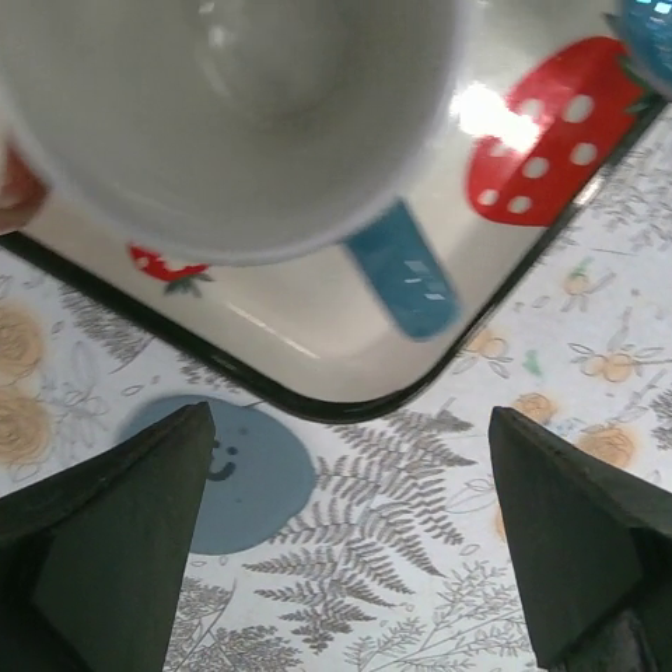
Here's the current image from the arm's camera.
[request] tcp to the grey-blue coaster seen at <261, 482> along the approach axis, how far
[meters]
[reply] Around 0.041 meters
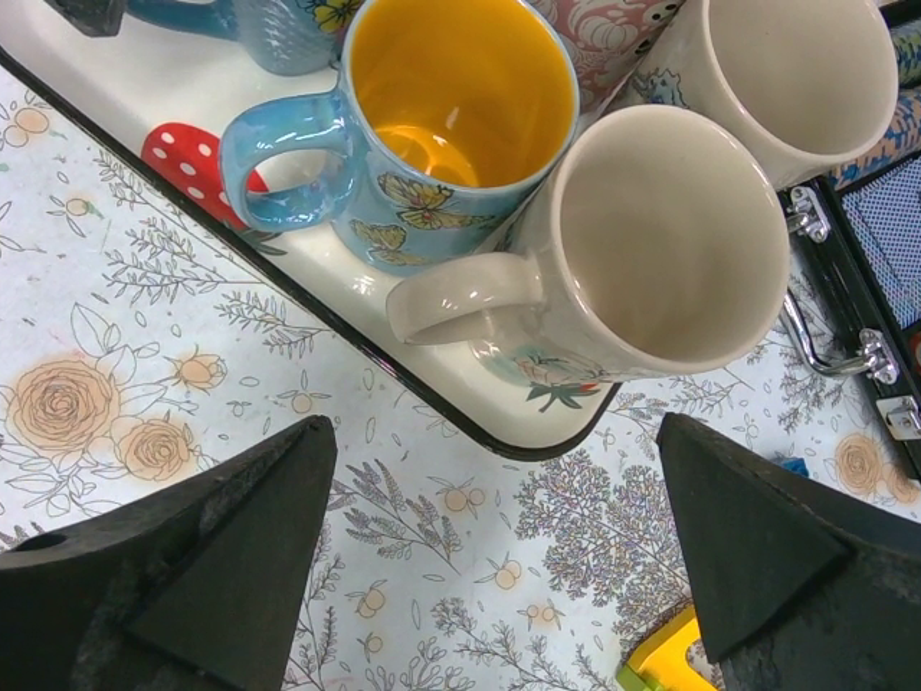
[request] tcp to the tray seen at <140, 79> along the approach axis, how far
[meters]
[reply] Around 0.201 meters
